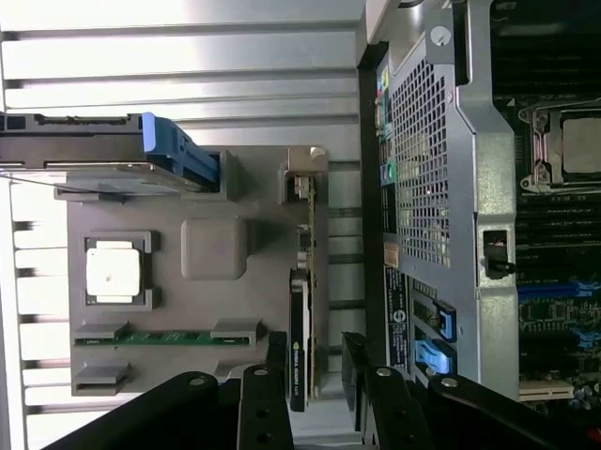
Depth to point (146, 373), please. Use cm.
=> 31.1 cm
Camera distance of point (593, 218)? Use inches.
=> 11.8 in
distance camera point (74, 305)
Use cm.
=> 30.8 cm
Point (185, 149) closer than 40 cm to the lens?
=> Yes
